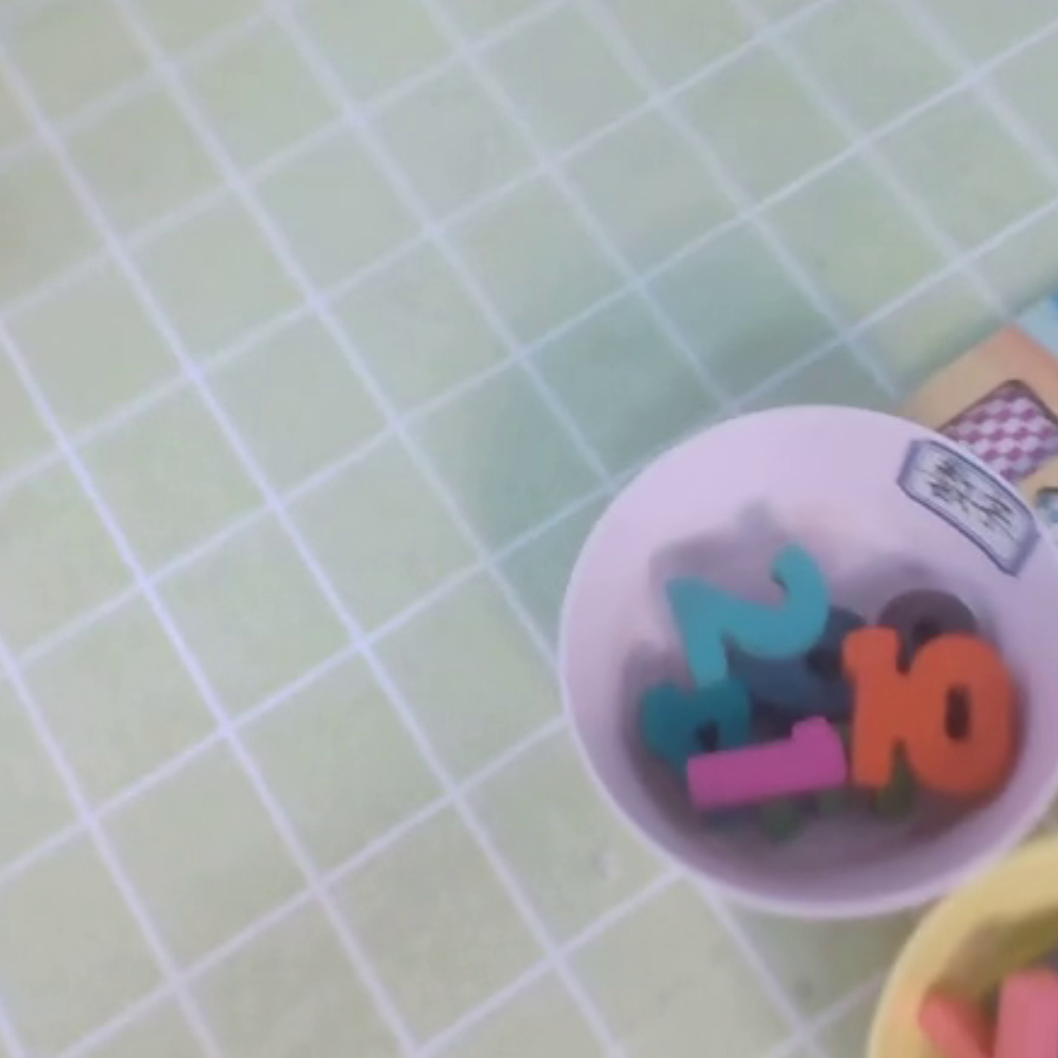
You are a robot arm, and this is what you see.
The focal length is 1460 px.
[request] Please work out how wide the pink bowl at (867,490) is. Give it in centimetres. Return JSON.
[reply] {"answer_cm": 12.3}
